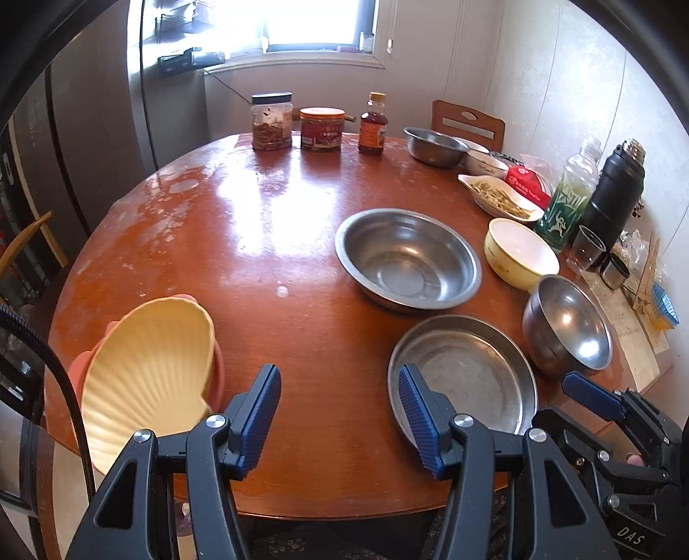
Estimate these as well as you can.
**Question:** Find the depth of point (x=547, y=210). No need to be exact. Write numbers in words.
**Answer:** Thirty-four centimetres.

**Question:** What's the depth of point (x=303, y=432) in this frame? No need to be exact. Write numbers in words.
**Answer:** Seventeen centimetres.

**Question:** What distance separates point (x=156, y=308) from the camera? No need to be exact. Write numbers in words.
**Answer:** Eighteen centimetres.

**Question:** is point (x=192, y=321) closer than 30 centimetres to the camera
(yes/no)
**Answer:** Yes.

